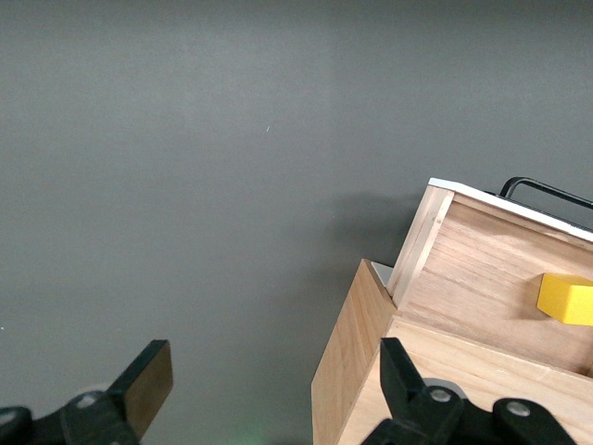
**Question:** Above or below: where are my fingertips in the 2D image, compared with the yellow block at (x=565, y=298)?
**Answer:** In the 2D image, the fingertips are below the yellow block at (x=565, y=298).

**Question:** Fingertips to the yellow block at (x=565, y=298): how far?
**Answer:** Estimated at 16.2 inches.

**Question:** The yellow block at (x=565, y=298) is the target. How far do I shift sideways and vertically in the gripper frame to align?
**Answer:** You'd move 12.7 inches right and 1.8 inches down.

